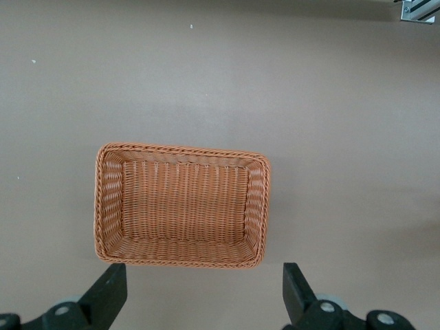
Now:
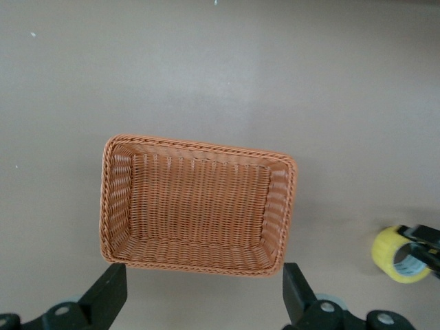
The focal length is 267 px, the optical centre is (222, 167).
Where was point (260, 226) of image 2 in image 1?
[243, 222]
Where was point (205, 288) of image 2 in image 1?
[195, 285]
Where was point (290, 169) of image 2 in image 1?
[264, 167]
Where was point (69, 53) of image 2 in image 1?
[65, 75]
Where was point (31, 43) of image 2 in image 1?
[31, 68]
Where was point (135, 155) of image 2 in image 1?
[125, 162]
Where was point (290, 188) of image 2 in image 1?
[265, 184]
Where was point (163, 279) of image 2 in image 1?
[155, 278]
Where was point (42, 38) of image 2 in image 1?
[41, 63]
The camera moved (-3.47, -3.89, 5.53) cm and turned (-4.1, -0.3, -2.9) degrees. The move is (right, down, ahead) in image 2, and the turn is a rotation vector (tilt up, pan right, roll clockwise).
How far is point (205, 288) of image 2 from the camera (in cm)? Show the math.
Same point in image 1: (195, 285)
Lens distortion: small
With the camera's turn undone = (195, 285) rotated by (4.1, 0.3, 2.9) degrees = (192, 261)
Shift in y = 261 − 288 = -27 px
Pixels from centre = 261 − 167 = 94 px
Depth = (focal length × move down − pixels from centre × move ahead) ÷ shift = (267 × (-3.89) − 94 × 5.53) ÷ (-27) = (-1038.63 − 519.82) ÷ (-27) = -1558.45 ÷ (-27) = 57.7 cm
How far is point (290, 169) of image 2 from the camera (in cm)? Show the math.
Same point in image 1: (264, 167)
Lens distortion: small
With the camera's turn undone = (264, 167) rotated by (4.1, 0.3, 2.9) degrees = (266, 150)
Shift in x = 266 − 290 = -24 px
Pixels from centre = 266 − 222 = 44 px
Depth = (focal length × move right − pixels from centre × move ahead) ÷ shift = (267 × (-3.47) − 44 × 5.53) ÷ (-24) = (-926.49 − 243.32) ÷ (-24) = -1169.81 ÷ (-24) = 48.7 cm
